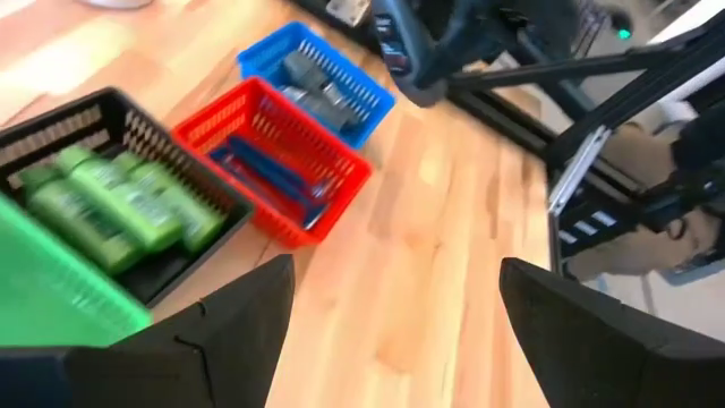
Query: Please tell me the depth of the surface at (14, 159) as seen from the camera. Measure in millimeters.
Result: approx. 264mm
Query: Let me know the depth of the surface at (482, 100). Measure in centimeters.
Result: approx. 64.8cm
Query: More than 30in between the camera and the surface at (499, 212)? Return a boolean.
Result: false
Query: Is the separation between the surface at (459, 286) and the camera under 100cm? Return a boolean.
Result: true
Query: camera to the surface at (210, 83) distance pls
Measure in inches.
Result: approx. 16.8in
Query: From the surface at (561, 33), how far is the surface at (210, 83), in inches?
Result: approx. 14.3in
